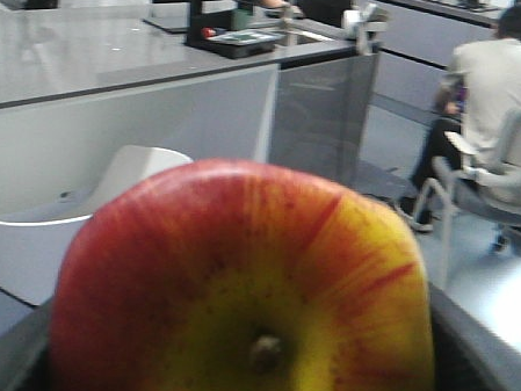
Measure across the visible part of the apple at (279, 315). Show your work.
Physical span ≈ 6.0 cm
Opposite edges: (51, 315), (428, 315)
Span in pixels = 428 - 51 = 377 px
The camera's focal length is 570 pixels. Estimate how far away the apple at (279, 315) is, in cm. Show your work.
Distance from the camera = focal length * physical span / span in pixels = 570 * 6.0 / 377 = 9.1 cm
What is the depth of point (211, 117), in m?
1.830
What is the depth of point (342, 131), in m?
2.294
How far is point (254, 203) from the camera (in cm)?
9.3
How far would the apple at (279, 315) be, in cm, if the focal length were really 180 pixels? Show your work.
Distance from the camera = focal length * physical span / span in pixels = 180 * 6.0 / 377 = 2.9 cm
